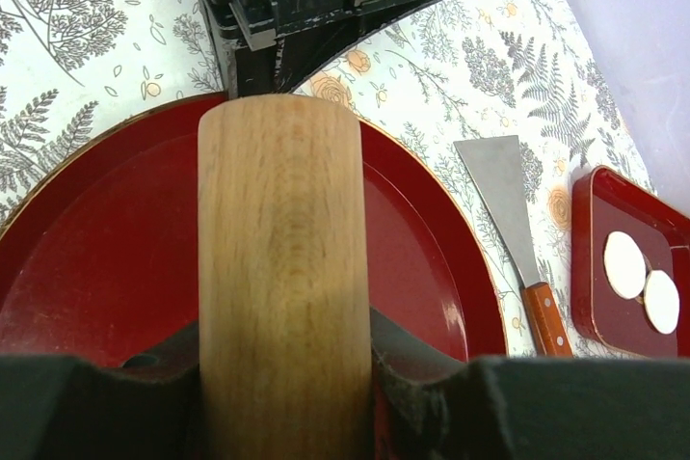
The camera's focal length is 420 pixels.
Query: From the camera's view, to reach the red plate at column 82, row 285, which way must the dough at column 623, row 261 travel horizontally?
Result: left
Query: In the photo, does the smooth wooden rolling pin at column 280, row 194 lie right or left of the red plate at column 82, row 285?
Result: right
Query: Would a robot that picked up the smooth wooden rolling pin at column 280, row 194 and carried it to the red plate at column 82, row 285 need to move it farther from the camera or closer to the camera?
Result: farther
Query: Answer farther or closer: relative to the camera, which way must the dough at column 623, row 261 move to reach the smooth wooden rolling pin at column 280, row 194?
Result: closer
